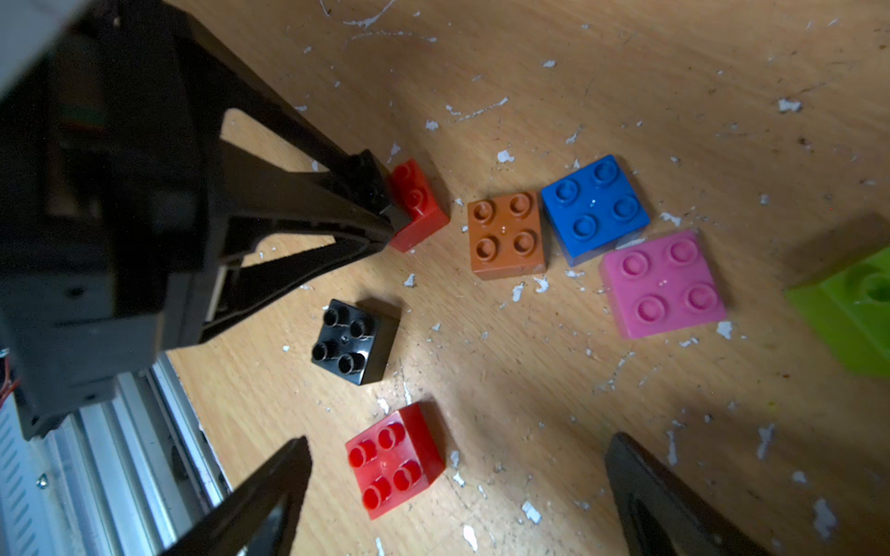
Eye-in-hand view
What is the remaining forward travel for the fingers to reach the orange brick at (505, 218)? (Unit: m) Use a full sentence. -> In the gripper's forward direction, the gap from the tips to the orange brick at (505, 218) measures 0.070 m.
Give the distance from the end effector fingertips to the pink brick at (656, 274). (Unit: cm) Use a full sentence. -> The pink brick at (656, 274) sits 9.3 cm from the gripper's fingertips.
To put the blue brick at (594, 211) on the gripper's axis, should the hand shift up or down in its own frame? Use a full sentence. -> For pointing at the blue brick at (594, 211), the required vertical shift in the tool frame is up.
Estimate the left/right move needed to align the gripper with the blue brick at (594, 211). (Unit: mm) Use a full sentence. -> Compared with the fingertips, the blue brick at (594, 211) sits off to the side by 57 mm right.
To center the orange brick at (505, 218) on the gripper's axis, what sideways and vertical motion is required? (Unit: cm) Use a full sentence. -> The in-plane displacement from the gripper axis to the orange brick at (505, 218) amounts to 2.3 cm right and 4.7 cm up.
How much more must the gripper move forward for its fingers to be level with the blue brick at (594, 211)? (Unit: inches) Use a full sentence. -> Depth-wise, along the approach, the blue brick at (594, 211) lies in front of the fingers by 2.4 in.
